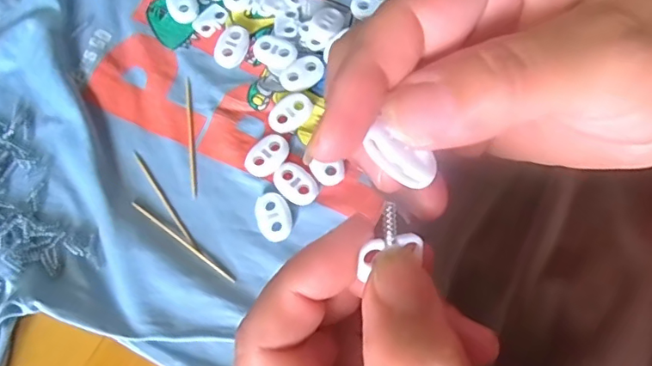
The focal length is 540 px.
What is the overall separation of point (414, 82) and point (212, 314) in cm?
14.9

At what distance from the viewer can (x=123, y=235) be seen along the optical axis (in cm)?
24.0

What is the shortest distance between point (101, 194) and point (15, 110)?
6.7cm

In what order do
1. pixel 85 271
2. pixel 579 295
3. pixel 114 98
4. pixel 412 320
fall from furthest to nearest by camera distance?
1. pixel 114 98
2. pixel 85 271
3. pixel 579 295
4. pixel 412 320

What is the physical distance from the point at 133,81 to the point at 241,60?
0.181 ft

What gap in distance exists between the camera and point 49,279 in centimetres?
23.5

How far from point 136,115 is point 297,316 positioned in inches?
6.76

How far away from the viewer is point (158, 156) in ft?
0.841

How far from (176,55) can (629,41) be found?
21.1cm

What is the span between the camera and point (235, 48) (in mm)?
268

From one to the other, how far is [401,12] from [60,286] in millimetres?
192

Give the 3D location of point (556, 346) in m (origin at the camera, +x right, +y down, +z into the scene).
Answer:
(0.076, 0.054, 0.177)

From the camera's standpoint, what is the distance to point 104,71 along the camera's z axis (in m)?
0.268

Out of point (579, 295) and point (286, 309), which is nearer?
point (286, 309)

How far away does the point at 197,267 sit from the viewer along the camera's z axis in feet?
0.784

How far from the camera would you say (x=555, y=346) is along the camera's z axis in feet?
0.580

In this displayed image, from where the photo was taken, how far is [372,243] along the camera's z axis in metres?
0.138

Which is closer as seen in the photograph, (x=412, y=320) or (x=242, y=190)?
(x=412, y=320)

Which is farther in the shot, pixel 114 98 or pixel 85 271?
pixel 114 98

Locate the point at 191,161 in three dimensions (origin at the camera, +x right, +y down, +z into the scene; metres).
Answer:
(-0.064, -0.010, 0.256)

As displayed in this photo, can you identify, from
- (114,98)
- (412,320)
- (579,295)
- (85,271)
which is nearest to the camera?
(412,320)

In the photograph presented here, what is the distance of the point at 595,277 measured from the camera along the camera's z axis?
188 mm

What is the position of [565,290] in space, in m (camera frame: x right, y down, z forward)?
(0.084, 0.038, 0.188)
